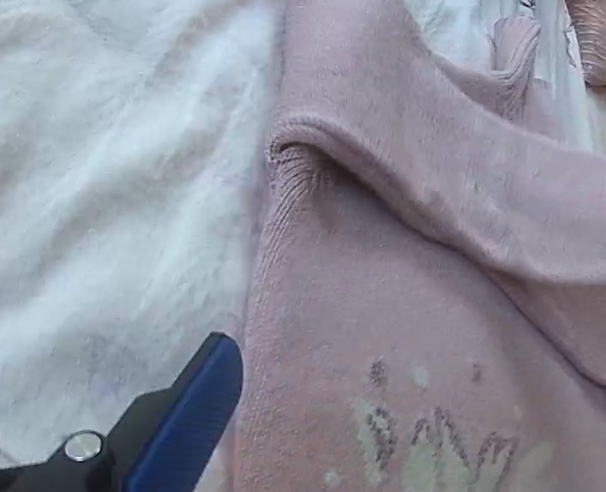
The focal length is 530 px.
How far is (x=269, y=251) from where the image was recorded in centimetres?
20.9

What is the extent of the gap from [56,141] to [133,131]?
0.108 feet

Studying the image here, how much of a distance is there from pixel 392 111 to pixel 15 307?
0.206 meters

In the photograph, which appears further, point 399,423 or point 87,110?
point 399,423

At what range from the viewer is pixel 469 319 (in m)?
0.296

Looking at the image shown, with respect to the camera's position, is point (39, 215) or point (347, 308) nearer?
point (39, 215)

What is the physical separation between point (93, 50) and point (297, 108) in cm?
9.4

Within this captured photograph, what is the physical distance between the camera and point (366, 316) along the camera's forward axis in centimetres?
23.8

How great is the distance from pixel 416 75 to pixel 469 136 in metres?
0.054

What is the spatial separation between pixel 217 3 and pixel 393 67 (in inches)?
4.29

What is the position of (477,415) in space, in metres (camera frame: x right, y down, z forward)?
(0.094, 0.097, 0.275)

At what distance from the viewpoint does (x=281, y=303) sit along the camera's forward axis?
205 mm

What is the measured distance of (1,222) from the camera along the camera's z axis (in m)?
0.139

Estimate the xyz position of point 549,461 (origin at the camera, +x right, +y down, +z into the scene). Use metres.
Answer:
(0.166, 0.160, 0.326)

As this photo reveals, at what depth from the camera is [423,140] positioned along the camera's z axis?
286mm

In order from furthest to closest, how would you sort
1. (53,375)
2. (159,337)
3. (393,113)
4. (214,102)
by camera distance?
(393,113) → (214,102) → (159,337) → (53,375)

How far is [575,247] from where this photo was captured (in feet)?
1.060

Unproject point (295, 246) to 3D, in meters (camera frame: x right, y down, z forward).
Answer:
(-0.003, 0.000, 0.218)

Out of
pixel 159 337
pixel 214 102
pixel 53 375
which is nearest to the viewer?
pixel 53 375

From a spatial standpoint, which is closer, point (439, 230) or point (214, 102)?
point (214, 102)

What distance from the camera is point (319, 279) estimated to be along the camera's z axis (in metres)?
0.224

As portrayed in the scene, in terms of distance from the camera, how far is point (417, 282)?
0.272 metres

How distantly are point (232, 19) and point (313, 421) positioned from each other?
0.598 ft
